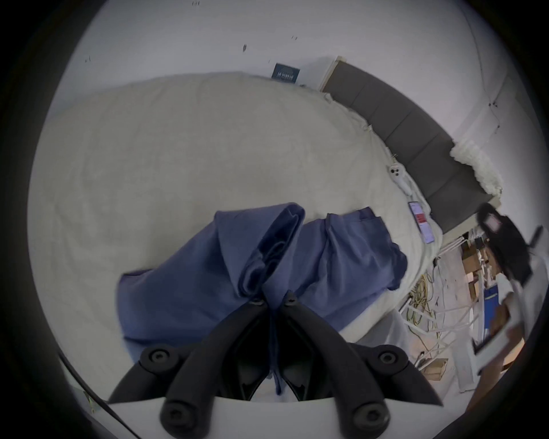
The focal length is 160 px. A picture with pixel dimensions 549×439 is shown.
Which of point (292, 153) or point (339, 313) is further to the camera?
point (292, 153)

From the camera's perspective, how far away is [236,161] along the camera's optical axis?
0.909ft

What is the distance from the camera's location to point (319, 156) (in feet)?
1.213

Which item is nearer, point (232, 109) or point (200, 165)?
point (200, 165)

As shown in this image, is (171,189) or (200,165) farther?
(200,165)

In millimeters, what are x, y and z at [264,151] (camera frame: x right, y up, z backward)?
(-22, 141, -314)

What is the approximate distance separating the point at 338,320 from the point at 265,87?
31.85 inches

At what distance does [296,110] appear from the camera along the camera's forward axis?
0.482 m

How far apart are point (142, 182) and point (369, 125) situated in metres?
0.904

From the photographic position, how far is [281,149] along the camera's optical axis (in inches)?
13.19

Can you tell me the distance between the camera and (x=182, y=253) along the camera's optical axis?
140mm

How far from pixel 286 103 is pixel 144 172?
0.523 meters

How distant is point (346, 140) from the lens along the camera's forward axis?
47.0 cm

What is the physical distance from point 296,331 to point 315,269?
149 millimetres

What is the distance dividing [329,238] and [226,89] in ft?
1.995

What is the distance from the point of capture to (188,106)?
328 millimetres

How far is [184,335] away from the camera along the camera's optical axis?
0.126 meters

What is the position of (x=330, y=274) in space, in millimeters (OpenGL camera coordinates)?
(76, -75, -208)

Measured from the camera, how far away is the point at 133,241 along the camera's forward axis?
0.522 ft

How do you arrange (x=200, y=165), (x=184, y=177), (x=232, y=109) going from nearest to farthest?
(x=184, y=177), (x=200, y=165), (x=232, y=109)

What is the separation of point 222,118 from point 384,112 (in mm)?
720

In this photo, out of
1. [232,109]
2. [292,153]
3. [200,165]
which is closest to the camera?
[200,165]

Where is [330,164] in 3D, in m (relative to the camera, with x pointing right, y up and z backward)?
(0.136, 0.138, -0.370)
